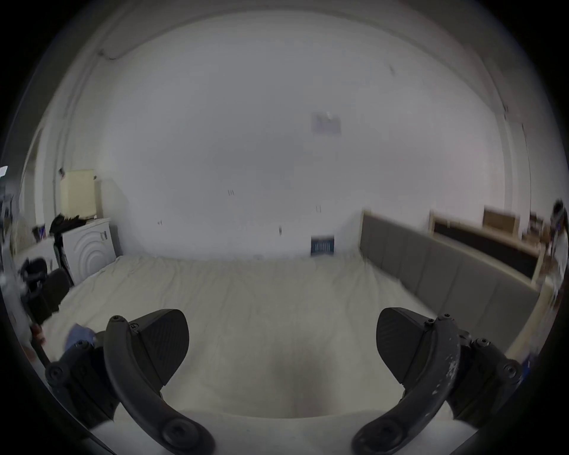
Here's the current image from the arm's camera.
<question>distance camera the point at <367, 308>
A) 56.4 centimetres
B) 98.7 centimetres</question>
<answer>A</answer>
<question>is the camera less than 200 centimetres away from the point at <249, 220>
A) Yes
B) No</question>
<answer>A</answer>
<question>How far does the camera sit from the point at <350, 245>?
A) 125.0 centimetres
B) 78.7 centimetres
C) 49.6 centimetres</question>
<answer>A</answer>
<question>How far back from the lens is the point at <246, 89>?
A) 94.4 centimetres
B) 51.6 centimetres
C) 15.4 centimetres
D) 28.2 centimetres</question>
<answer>A</answer>
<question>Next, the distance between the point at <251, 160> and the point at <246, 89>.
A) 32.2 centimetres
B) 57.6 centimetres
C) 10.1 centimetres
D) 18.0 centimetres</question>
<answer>B</answer>
